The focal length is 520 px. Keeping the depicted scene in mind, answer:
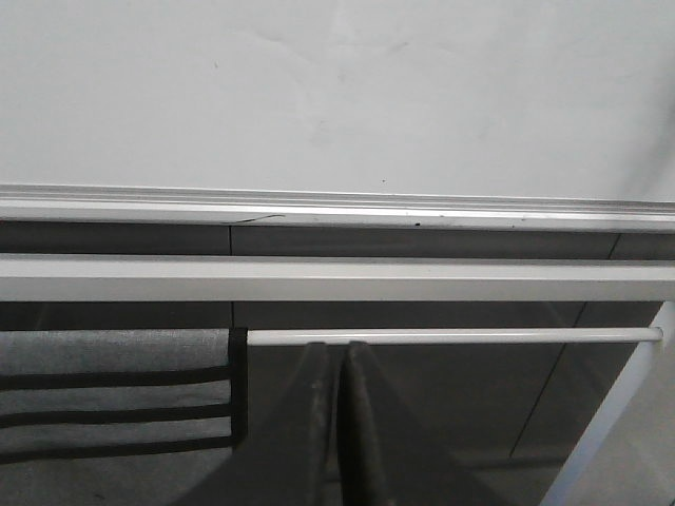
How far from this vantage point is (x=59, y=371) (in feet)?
1.075

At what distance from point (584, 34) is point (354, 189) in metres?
0.129

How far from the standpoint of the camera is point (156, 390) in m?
0.347

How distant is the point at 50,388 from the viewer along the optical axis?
335 millimetres

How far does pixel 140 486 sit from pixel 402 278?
27.9 centimetres

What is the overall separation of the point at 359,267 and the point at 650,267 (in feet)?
0.624

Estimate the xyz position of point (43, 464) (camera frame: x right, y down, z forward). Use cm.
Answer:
(-21.4, 16.9, 38.2)

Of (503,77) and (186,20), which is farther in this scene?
(503,77)

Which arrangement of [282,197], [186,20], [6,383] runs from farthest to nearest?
[6,383] > [282,197] > [186,20]

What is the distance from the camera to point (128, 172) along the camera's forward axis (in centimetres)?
25.6

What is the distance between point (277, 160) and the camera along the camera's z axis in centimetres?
26.1

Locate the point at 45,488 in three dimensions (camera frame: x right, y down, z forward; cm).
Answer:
(-22.5, 19.7, 40.3)

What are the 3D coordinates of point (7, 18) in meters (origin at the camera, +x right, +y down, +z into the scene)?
(-0.134, -0.087, 0.212)

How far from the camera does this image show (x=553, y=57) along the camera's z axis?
244 mm

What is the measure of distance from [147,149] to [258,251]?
0.278ft

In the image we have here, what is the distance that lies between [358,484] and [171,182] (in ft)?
0.708

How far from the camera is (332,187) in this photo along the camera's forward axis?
273 mm

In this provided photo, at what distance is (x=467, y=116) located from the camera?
257 mm

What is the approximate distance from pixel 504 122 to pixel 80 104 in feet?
0.657

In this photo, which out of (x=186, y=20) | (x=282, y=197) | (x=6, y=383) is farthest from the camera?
(x=6, y=383)

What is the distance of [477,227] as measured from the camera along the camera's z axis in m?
0.294

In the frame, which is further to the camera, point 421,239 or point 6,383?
point 6,383

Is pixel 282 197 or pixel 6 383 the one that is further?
pixel 6 383
